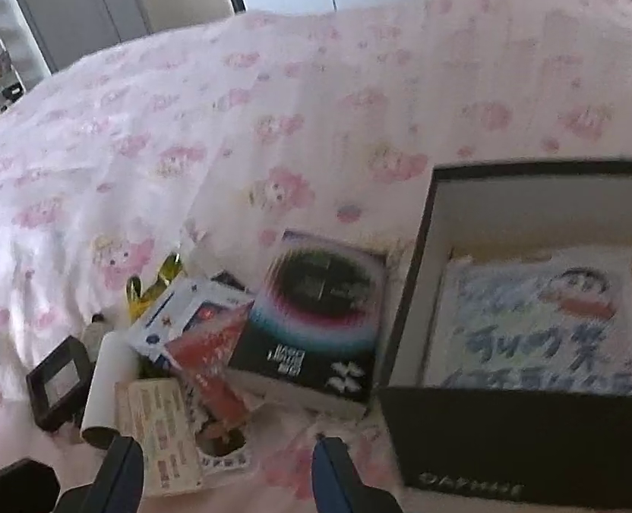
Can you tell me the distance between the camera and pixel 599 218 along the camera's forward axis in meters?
0.363

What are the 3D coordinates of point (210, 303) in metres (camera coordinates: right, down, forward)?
(-0.089, 0.040, 0.390)

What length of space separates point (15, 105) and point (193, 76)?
2.306ft

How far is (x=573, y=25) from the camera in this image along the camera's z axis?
787mm

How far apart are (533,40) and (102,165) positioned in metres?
0.843

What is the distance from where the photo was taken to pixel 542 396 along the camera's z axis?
0.201 metres

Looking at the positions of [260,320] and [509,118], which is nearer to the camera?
[260,320]

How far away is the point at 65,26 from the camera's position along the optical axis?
7.975 feet

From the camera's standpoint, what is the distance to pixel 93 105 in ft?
3.180

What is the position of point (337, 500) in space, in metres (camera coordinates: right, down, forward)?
(0.006, 0.049, 0.087)

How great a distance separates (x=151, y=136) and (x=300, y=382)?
0.598m

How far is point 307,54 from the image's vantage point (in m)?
0.914

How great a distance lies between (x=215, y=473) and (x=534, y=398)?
0.217 metres

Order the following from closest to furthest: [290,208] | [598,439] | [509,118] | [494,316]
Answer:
[598,439], [494,316], [290,208], [509,118]

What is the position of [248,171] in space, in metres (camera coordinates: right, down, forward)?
(-0.085, -0.113, 0.604)

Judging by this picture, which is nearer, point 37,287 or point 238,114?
point 37,287

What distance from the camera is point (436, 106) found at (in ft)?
2.250

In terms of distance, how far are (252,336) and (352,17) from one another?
3.355 ft

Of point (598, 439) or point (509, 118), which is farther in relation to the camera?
point (509, 118)

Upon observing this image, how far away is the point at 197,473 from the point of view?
28.4 centimetres

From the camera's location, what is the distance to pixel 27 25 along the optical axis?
92.57 inches

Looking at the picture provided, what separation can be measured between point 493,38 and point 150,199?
2.502 ft

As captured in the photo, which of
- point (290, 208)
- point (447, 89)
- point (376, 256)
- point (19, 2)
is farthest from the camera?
point (19, 2)
